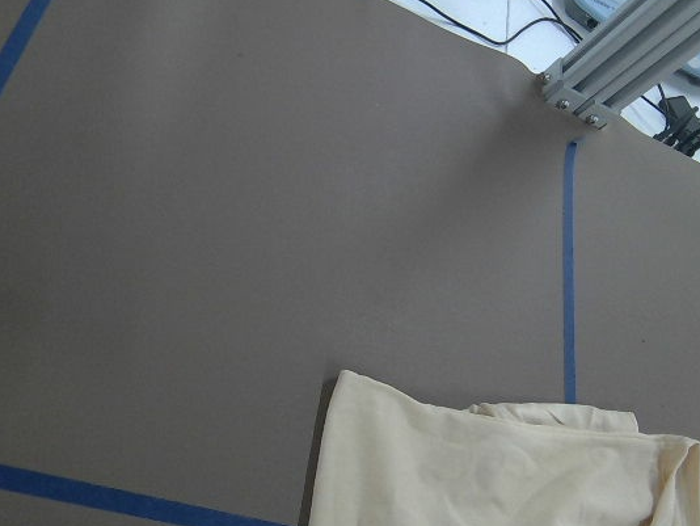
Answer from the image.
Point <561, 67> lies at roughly 509 mm from the camera.
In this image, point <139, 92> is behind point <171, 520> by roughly 82 mm.
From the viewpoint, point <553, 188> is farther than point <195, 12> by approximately 88 mm.
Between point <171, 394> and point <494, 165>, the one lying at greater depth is point <494, 165>.
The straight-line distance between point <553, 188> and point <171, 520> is 373 mm.
